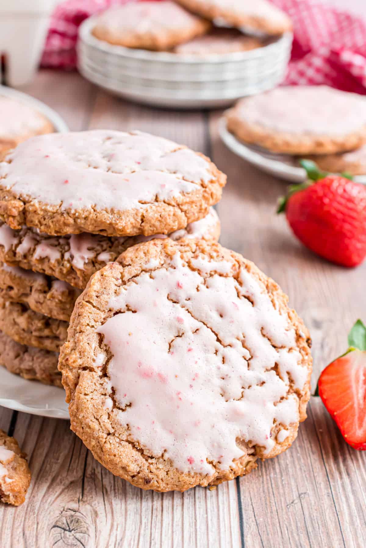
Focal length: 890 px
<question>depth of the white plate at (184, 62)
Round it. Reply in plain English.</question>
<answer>Approximately 66 centimeters.</answer>
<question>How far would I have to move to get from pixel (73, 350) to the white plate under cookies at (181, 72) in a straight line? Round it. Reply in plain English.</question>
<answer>I'd say 31 centimeters.</answer>
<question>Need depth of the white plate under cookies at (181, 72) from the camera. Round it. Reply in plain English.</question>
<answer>The camera is 66 centimeters from the white plate under cookies at (181, 72).</answer>
